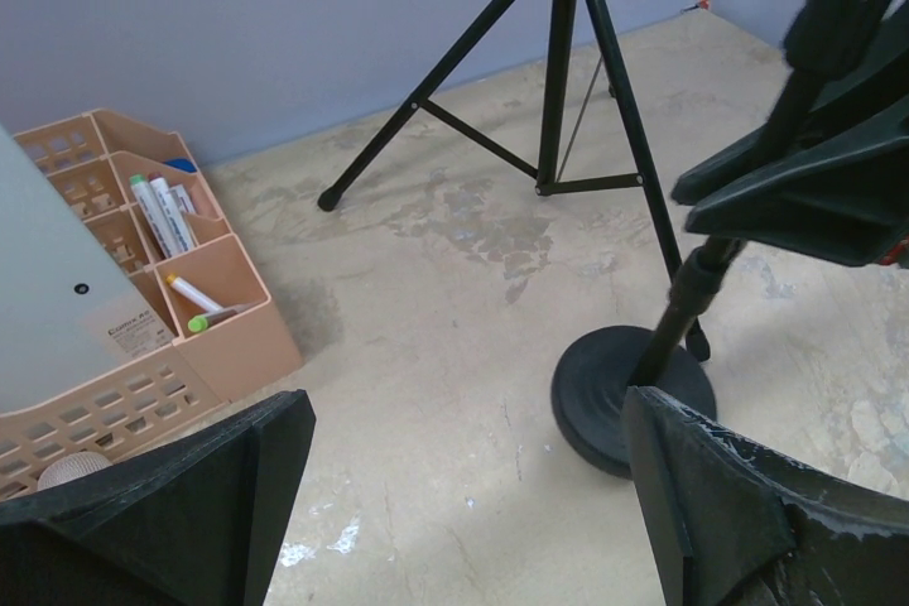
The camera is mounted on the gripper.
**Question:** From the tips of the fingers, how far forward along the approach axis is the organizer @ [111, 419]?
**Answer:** 4.4 in.

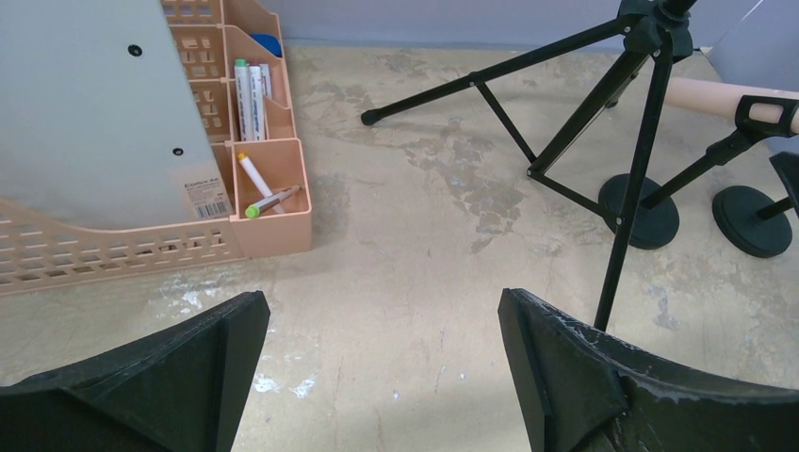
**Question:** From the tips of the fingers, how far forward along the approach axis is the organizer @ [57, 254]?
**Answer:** 4.9 in.

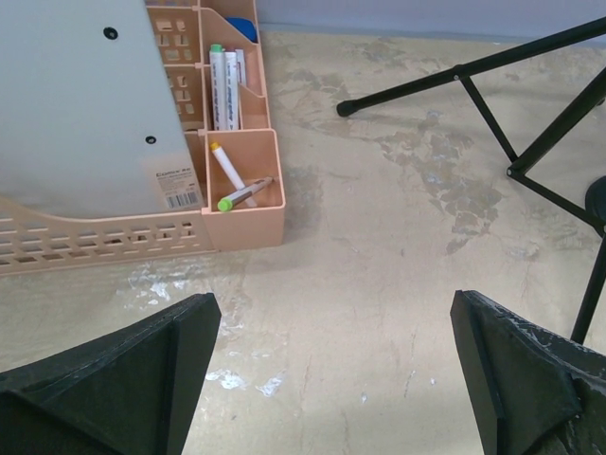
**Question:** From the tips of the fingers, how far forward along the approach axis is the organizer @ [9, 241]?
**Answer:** 5.0 in.

